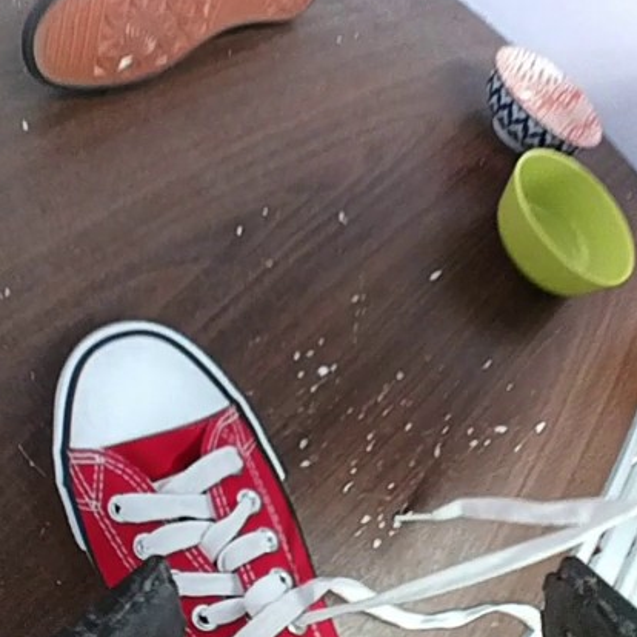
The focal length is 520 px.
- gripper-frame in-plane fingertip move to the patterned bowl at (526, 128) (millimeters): 129 right / 71 up
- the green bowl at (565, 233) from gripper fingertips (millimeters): 350
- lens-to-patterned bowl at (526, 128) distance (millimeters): 375
